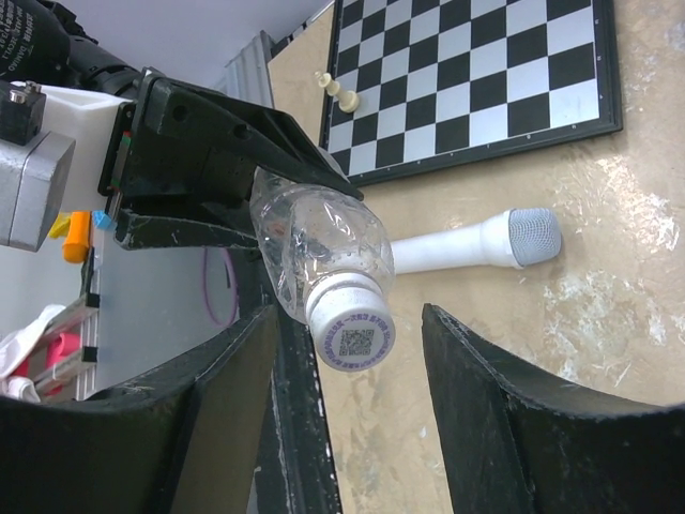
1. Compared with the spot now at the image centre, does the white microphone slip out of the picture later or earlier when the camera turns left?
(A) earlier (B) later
(A)
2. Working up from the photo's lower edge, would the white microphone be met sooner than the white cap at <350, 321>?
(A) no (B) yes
(A)
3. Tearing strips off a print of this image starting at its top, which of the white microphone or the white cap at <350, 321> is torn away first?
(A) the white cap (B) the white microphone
(B)
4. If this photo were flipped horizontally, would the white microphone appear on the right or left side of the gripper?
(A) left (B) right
(A)
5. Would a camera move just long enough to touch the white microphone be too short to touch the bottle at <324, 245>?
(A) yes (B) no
(B)
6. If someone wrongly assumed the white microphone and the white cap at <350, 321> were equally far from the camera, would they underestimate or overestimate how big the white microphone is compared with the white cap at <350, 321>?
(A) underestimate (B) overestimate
(A)
